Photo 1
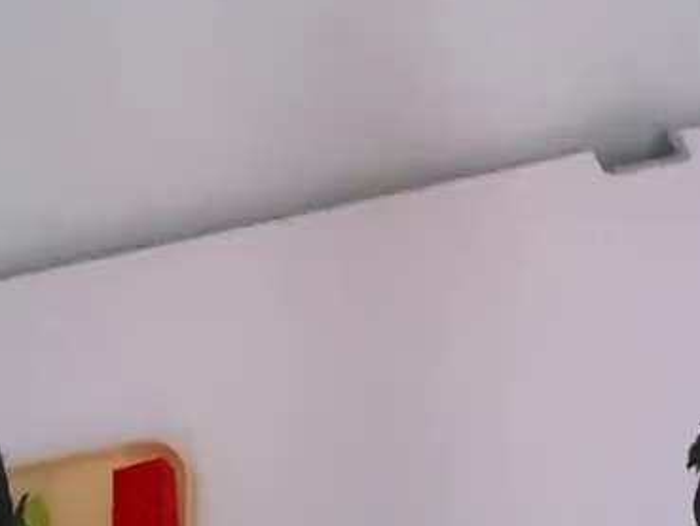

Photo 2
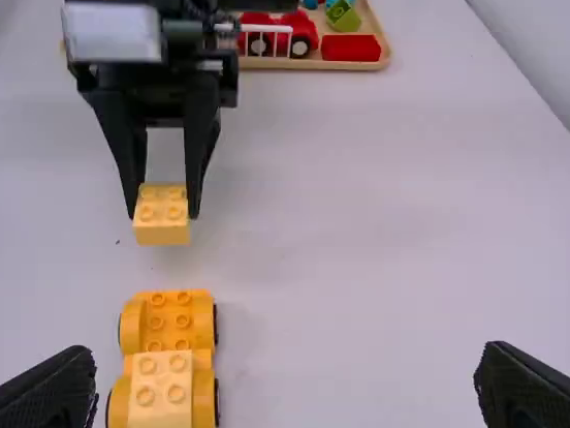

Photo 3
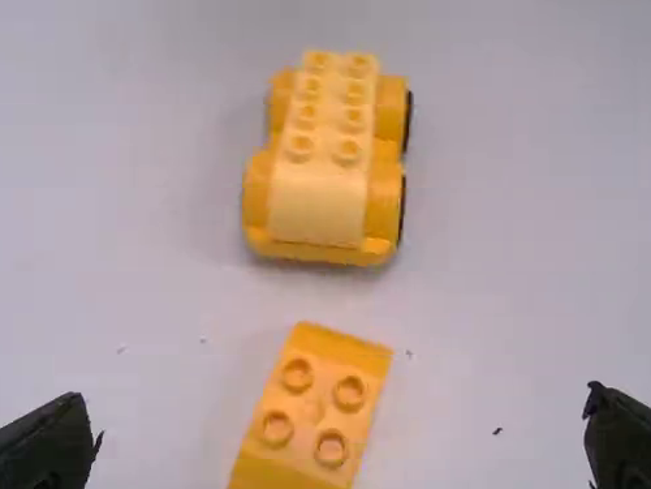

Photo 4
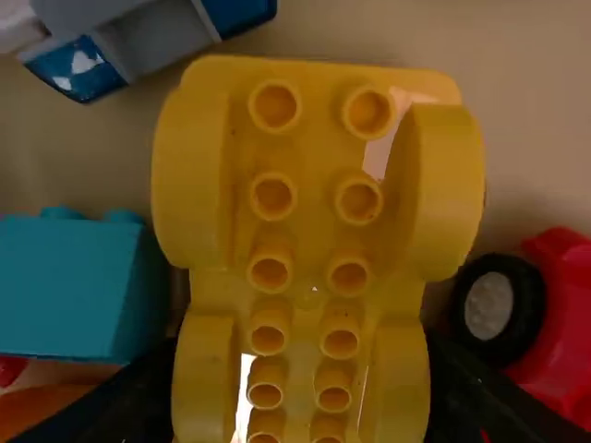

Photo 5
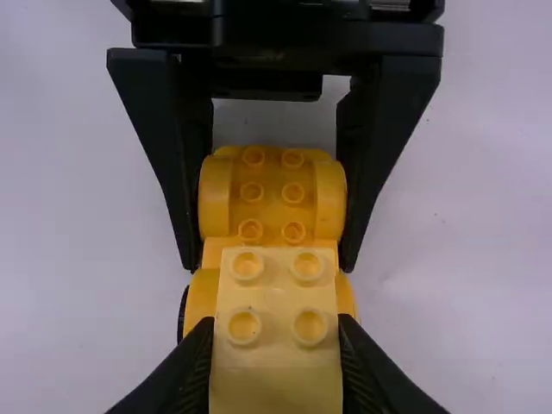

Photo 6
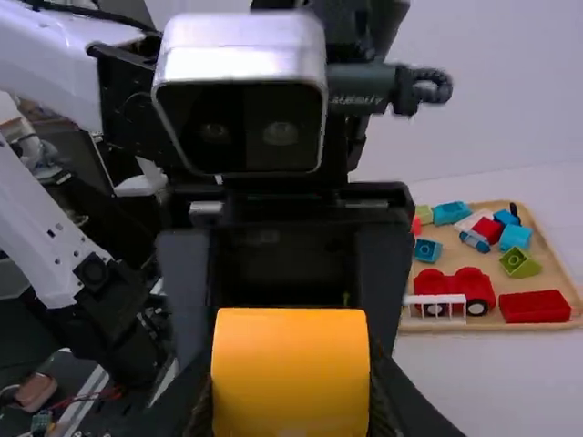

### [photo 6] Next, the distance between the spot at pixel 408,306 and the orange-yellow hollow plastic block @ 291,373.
roughly 40.7 cm

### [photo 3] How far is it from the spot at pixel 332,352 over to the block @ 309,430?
~2.4 cm

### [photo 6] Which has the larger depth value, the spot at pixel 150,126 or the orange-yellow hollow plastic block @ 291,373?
The spot at pixel 150,126 is the more distant one.

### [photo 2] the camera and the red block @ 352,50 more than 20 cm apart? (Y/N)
Y

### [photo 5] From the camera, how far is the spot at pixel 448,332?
That's 13.9 cm.

